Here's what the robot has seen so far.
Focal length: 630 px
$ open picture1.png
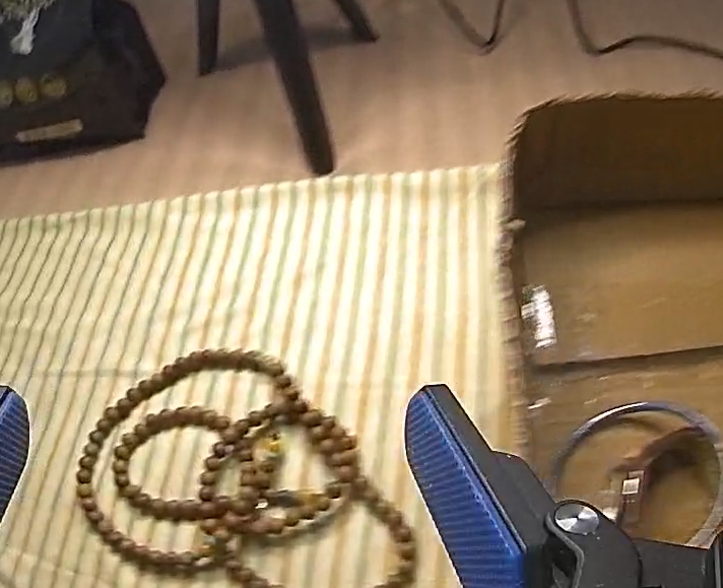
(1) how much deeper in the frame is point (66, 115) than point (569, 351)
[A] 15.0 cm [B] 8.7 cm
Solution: [B]
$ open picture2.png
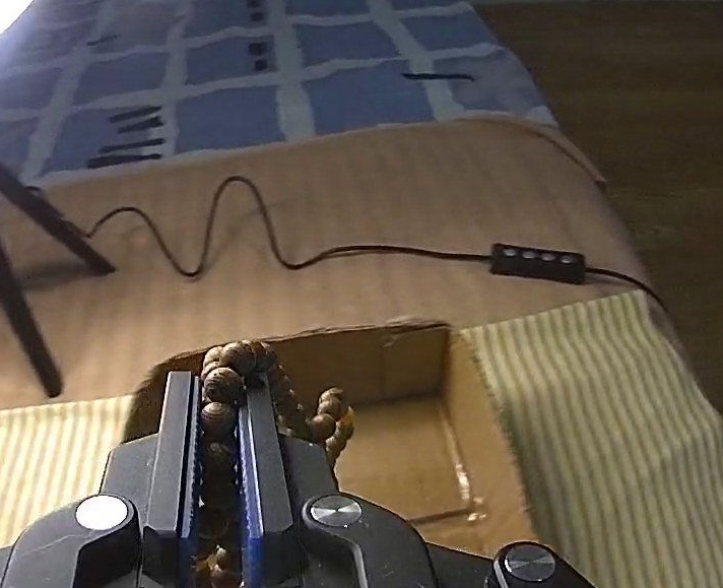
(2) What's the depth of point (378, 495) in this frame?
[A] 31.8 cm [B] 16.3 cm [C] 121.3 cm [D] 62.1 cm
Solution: [A]
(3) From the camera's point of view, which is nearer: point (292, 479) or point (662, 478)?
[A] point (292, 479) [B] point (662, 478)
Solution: [A]
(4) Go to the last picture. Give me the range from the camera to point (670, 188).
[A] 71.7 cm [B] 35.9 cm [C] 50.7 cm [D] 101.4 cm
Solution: [D]
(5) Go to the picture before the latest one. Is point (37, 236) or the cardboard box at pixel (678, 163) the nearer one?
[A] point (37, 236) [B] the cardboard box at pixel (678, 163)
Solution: [B]
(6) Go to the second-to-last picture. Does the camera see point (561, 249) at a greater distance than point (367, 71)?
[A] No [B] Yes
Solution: [A]
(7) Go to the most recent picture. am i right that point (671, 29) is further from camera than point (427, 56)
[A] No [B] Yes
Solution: [B]
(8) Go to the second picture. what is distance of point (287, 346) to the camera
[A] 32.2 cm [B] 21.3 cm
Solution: [A]
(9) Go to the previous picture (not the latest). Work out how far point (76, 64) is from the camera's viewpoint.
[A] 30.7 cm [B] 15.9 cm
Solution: [A]
